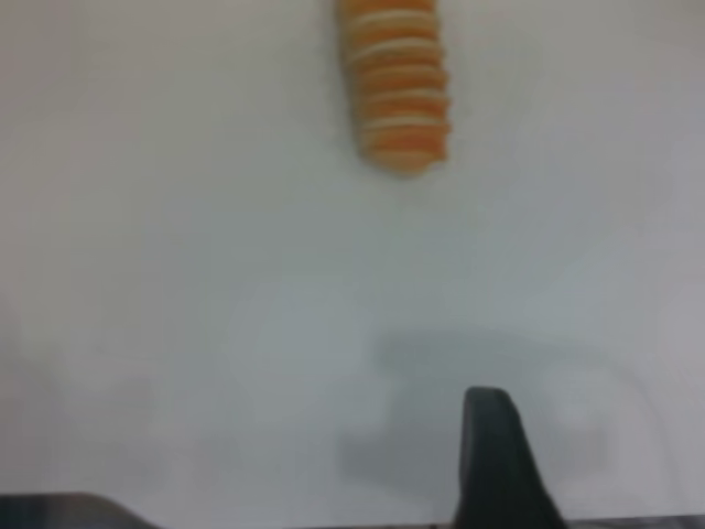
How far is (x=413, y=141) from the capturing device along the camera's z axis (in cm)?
39.2

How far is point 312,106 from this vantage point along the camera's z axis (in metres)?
0.432

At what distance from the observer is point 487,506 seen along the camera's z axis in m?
0.089

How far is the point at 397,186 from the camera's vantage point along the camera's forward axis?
427mm

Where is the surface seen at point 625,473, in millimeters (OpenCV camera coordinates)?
(168, 123, 408)

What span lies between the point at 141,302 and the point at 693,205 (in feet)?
1.156

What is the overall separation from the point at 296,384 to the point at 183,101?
19.3 centimetres

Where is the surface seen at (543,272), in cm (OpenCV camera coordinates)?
(12.4, 0.2, 42.2)

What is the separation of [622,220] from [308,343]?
0.213 metres

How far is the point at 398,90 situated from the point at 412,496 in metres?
0.241

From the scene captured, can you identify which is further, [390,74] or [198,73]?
[198,73]

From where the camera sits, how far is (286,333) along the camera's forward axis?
1.357 feet

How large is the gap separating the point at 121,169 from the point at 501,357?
0.869 ft

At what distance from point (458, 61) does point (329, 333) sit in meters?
0.196

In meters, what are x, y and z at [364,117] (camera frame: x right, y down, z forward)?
(0.010, -0.091, 0.401)

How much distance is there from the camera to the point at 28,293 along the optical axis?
41.3 cm

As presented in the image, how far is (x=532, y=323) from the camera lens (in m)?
0.418

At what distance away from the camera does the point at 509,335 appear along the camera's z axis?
0.417 metres

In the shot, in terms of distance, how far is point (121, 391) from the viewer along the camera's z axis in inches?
16.03

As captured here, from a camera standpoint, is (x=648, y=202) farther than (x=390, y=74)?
Yes
